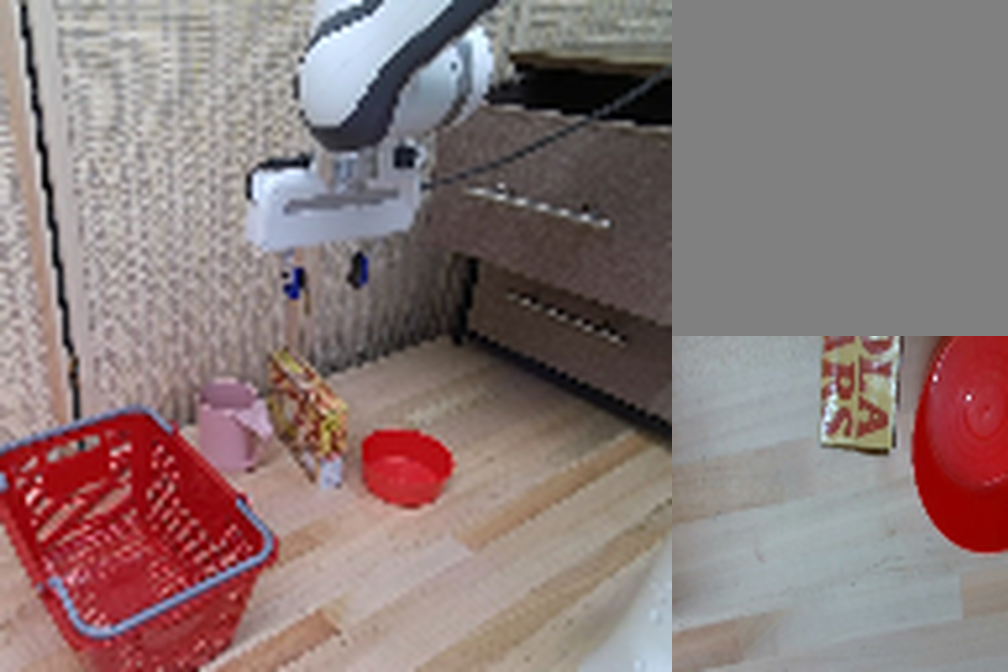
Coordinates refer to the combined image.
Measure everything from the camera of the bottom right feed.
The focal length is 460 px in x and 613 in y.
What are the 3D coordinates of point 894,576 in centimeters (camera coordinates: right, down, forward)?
(4.4, 4.4, 37.0)

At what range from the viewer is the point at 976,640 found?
1.263 feet

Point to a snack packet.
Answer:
[860,371]

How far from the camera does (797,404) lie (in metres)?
0.33

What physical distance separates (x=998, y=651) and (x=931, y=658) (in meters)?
0.06

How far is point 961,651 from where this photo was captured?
38.9 centimetres

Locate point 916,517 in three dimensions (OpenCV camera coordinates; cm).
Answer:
(5.9, 0.8, 35.4)

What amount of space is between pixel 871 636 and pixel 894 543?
0.07 m

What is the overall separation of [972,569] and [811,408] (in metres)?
0.16

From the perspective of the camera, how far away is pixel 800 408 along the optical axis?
0.33m

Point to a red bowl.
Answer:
(1005, 424)

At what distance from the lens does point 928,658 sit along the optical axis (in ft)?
1.29

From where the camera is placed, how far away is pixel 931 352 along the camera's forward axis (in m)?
0.32

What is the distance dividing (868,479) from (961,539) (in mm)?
77

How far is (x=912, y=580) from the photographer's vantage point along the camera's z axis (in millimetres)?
370

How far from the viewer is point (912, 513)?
1.157 ft
